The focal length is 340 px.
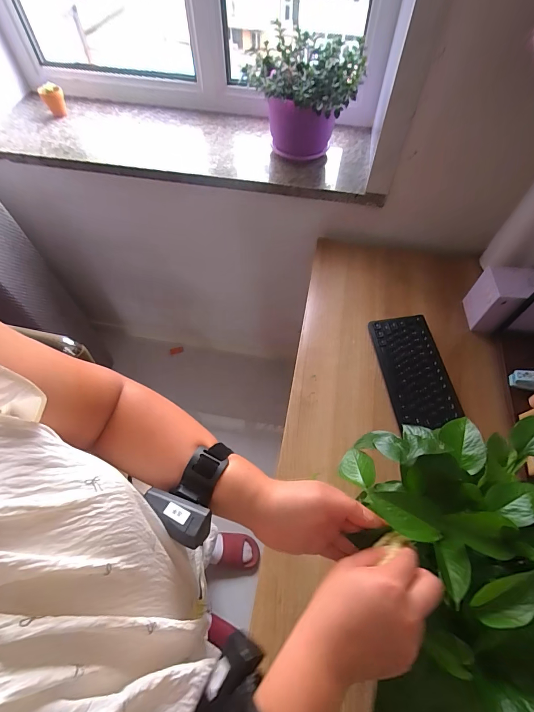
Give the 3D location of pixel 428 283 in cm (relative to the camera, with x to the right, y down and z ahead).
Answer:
(41.0, -18.2, 85.6)

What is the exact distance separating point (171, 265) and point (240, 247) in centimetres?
27.4

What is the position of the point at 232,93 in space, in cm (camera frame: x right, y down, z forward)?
(-10.4, -79.2, 106.2)

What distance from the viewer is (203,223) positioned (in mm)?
1048

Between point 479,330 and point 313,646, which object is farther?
point 479,330

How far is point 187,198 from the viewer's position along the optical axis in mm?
986

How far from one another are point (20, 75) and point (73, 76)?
0.211 m

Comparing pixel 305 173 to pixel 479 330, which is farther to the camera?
pixel 305 173

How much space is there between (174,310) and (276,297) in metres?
0.441

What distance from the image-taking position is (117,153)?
117.9 cm

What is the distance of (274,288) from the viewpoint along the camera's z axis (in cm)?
122.1

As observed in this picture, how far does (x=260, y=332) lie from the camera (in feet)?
4.684

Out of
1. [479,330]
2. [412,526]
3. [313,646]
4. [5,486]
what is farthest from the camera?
[479,330]

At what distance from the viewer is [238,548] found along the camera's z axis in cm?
114.6

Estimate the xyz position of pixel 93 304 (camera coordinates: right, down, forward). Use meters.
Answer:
(-0.729, -0.215, 1.446)

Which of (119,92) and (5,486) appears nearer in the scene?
(5,486)

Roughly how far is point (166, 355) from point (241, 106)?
1.048 metres

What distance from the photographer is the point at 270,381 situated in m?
1.624

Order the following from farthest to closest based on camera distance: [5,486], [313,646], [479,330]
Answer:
[479,330] > [313,646] > [5,486]

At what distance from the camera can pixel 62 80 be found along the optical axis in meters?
1.064

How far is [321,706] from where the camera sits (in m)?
0.233

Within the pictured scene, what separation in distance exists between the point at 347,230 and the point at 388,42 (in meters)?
0.494

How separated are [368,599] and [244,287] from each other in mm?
1095
